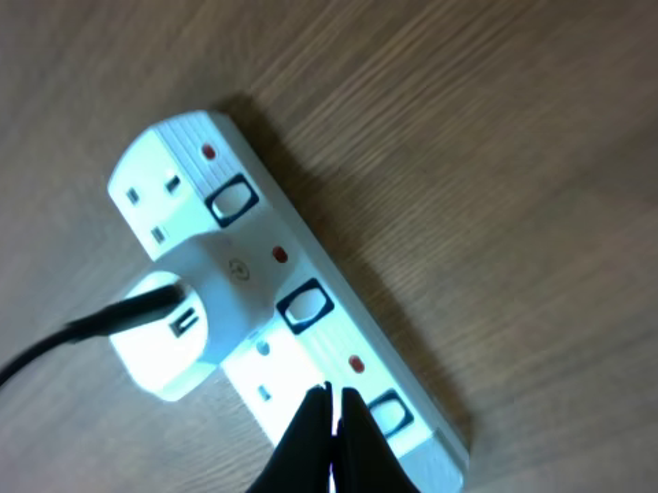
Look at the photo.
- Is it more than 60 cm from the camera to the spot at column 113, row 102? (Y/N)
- N
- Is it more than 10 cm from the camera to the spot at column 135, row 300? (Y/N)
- Y
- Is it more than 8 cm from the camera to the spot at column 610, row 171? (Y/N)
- Y
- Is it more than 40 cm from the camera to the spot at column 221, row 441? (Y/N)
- N
